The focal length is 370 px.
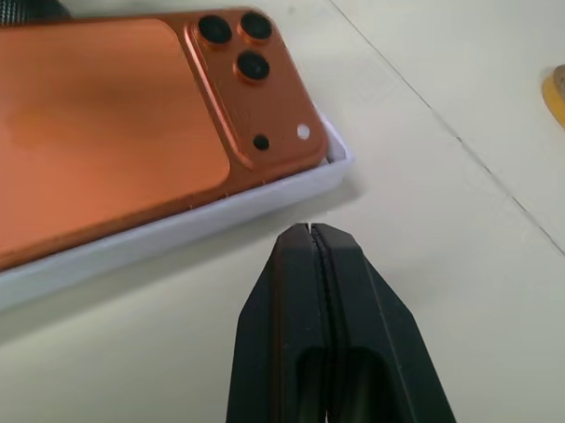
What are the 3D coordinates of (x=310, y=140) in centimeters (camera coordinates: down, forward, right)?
(-3.0, 15.6, 1.2)

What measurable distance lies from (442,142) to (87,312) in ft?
0.657

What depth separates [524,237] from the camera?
0.630 ft

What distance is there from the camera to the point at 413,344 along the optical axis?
62 mm

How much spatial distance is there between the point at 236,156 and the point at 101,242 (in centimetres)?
5.6

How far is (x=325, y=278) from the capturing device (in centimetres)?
7.1

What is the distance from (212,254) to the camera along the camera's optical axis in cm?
14.1

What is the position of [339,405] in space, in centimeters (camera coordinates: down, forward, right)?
(3.3, 6.3, 1.0)

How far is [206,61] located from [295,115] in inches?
1.69

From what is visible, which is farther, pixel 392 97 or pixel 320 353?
pixel 392 97

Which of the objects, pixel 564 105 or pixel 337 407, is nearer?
pixel 337 407

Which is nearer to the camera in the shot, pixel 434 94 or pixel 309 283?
pixel 309 283

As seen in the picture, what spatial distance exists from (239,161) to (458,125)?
16.0cm

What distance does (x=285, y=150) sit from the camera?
0.149 metres

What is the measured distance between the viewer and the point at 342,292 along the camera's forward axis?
6.7 centimetres

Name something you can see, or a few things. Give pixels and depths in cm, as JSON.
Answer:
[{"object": "white box", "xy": [172, 232], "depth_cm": 12.9}]

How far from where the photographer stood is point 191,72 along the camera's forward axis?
14.7 centimetres

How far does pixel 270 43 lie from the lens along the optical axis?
16.7 cm
